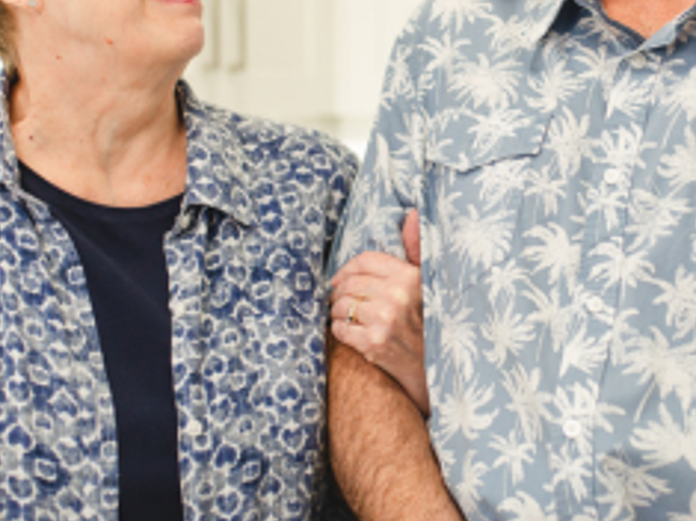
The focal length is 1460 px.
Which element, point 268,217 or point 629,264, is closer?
point 629,264

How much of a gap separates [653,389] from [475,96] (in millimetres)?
299

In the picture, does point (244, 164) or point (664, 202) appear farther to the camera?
point (244, 164)

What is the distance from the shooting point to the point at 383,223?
1268 millimetres

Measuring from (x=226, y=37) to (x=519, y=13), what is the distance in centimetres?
149

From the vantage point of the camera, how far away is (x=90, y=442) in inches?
48.1

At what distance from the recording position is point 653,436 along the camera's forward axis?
1083 mm

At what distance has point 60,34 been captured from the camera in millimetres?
1295

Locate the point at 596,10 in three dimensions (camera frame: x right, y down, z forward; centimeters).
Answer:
(21, -21, 120)

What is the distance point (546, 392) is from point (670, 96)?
253mm

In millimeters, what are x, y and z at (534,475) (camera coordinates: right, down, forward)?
(145, 166, 1133)

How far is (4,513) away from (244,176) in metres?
0.35

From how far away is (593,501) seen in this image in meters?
1.10

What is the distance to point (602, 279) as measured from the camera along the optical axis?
1.12m

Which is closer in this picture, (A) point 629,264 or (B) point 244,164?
(A) point 629,264

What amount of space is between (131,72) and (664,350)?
526mm

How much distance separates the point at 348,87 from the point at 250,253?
175 centimetres

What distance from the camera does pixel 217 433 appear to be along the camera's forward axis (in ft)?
4.07

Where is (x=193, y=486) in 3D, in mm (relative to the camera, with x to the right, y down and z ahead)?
(-125, 185, 1229)

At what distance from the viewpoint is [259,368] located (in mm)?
1274

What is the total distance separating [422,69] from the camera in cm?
127
